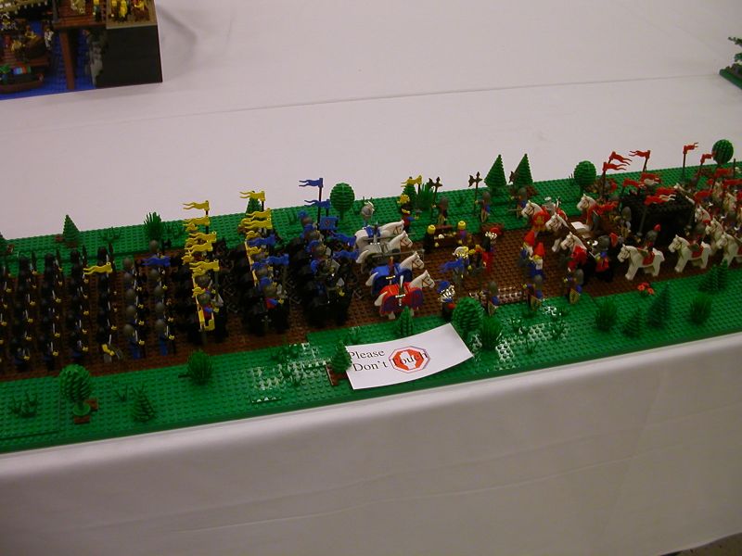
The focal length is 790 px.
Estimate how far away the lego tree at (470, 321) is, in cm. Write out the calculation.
Edge pixels: (465, 296), (465, 341)
True span ~ 5.3 cm
Apparent span = 341 - 296 = 45 px
Depth = focal length * true span / apparent span = 790 * 5.3 / 45 = 93.0 cm
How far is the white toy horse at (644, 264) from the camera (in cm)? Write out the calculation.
Edge pixels: (617, 259), (664, 259)
True span ~ 6.3 cm
Apparent span = 664 - 617 = 47 px
Depth = focal length * true span / apparent span = 790 * 6.3 / 47 = 105.9 cm
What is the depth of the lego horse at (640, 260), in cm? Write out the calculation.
Edge pixels: (617, 257), (664, 257)
True span ~ 6.3 cm
Apparent span = 664 - 617 = 47 px
Depth = focal length * true span / apparent span = 790 * 6.3 / 47 = 105.9 cm
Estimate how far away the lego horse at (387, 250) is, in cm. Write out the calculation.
Edge pixels: (355, 260), (412, 241)
True span ~ 7.8 cm
Apparent span = sqrt((412 - 355)**2 + (260 - 241)**2) = 60 px
Depth = focal length * true span / apparent span = 790 * 7.8 / 60 = 102.7 cm
